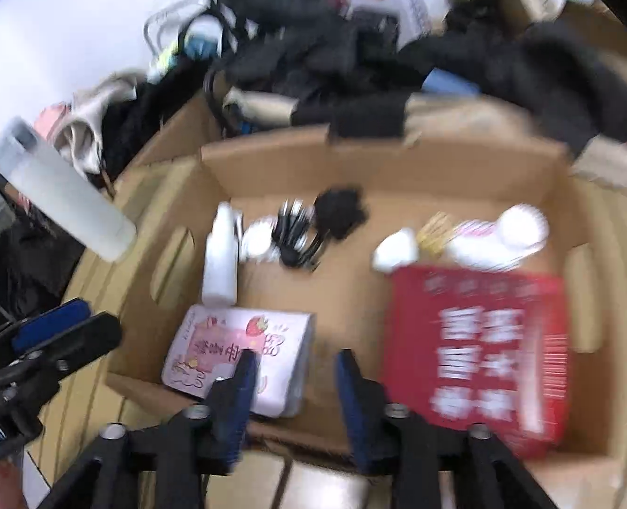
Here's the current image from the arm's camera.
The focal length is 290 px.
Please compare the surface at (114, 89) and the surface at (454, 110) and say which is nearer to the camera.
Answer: the surface at (454, 110)
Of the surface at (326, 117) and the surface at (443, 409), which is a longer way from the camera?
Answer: the surface at (326, 117)
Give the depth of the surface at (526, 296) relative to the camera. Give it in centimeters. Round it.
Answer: 13 cm
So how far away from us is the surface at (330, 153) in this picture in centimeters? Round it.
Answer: 21 cm
